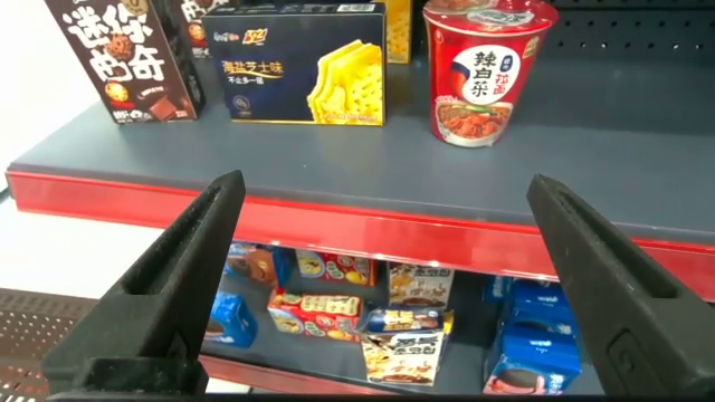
How far away does the point at column 256, row 32 sit from the point where this was shot? Tell me briefly. Answer: Estimated at 298 mm.
Depth comparison between the point at column 51, row 199 and the point at column 676, row 370: which is farther? Tell me briefly. Answer: The point at column 51, row 199, I'd say.
what is distance of the point at column 410, row 58 to the camera
Answer in a sentence. Answer: I'd say 420 mm.
Along the optical axis, what's the offset from the point at column 541, row 27 to the point at column 234, row 25? Tell me briefly. Answer: About 53 mm further away.
How far is the point at column 277, row 96 from where the picture was taken? Tell me briefly. Answer: 331 mm, roughly.
Tell me the distance between the point at column 234, row 25 and the point at column 676, row 370. Answer in a sentence. Answer: It comes to 329 mm.
